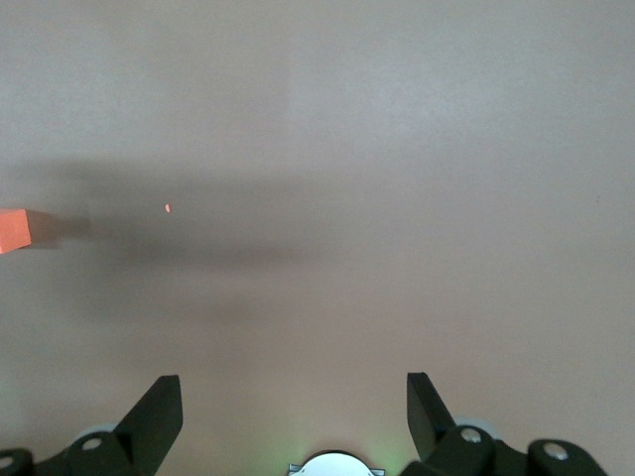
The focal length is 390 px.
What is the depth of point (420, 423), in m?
0.13
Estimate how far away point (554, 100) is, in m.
0.54
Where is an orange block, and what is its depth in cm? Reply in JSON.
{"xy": [14, 225], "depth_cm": 60.7}
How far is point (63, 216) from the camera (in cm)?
63.6
